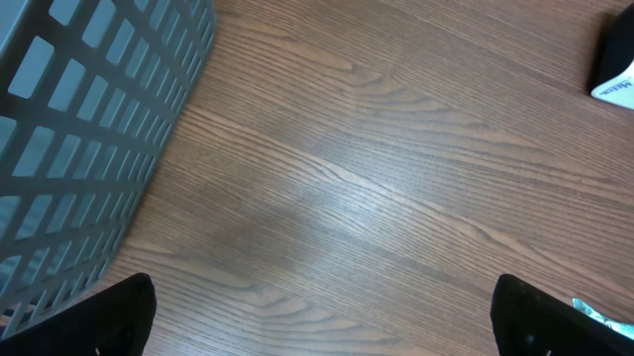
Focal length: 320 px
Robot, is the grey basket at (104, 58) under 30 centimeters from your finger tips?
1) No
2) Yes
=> 2
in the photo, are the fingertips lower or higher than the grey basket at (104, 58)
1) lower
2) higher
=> 1
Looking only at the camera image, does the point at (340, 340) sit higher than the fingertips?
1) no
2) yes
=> 1
